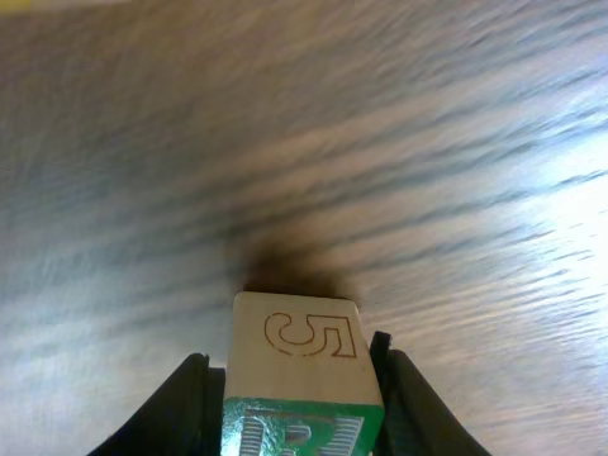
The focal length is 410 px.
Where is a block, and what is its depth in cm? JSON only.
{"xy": [303, 404], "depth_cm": 7.4}
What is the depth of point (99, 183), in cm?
9.0
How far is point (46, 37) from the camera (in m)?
0.07
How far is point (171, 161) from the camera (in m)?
0.09
